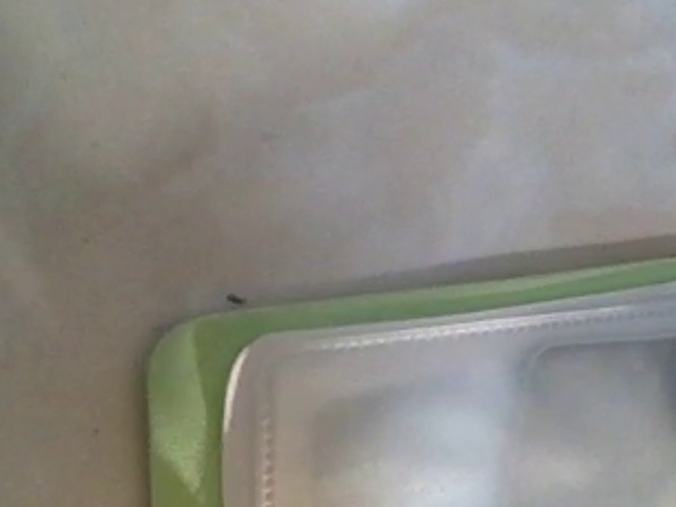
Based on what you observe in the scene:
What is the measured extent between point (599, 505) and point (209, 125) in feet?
0.22

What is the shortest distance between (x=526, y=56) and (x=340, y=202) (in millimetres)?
24

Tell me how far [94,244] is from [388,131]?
1.15 inches

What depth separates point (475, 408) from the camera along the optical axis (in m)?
0.09

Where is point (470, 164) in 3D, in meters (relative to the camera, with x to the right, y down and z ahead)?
(0.013, -0.009, 0.089)

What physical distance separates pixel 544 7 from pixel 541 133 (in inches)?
0.48

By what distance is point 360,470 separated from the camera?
89mm

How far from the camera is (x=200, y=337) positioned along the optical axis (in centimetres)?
7.9

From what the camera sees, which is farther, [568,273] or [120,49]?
[568,273]

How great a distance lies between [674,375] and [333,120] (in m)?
0.05

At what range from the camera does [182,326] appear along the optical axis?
0.08 metres

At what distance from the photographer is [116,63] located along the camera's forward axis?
0.232 ft

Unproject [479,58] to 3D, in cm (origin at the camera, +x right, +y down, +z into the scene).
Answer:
(1.4, -1.9, 8.6)

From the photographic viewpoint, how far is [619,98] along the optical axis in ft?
0.32

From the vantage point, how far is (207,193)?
0.08m

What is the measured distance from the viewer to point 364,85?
3.20 inches

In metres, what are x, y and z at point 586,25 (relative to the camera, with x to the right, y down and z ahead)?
(0.025, -0.023, 0.092)

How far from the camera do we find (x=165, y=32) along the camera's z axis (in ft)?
0.24

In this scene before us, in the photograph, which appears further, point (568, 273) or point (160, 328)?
point (568, 273)
